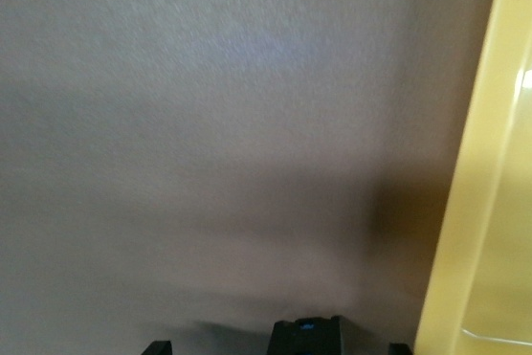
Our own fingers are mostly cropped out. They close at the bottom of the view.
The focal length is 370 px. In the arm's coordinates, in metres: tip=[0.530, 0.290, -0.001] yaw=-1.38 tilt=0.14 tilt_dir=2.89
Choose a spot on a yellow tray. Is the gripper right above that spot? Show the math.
Yellow tray: at (515, 329)
Spot straight below the gripper: (284, 351)
Offset right in the picture ≈ 0.101 m
Offset up in the picture ≈ 0.009 m
Picture right, in the arm's axes = (cos(yaw), sin(yaw)) = (cos(-1.38), sin(-1.38)) = (0.190, -0.982)
Picture up, in the arm's axes = (-sin(yaw), cos(yaw)) = (0.982, 0.190)
Move = offset right × picture right + offset up × picture up = 0.101 × (0.190, -0.982) + 0.009 × (0.982, 0.190) = (0.028, -0.097) m
Target = tip + move = (0.530, 0.290) + (0.028, -0.097) = (0.558, 0.193) m
Distance to move = √(0.028² + (-0.097)²) = 0.101 m
Lined up (within 0.02 m)? 0.101 ≥ 0.02, so no
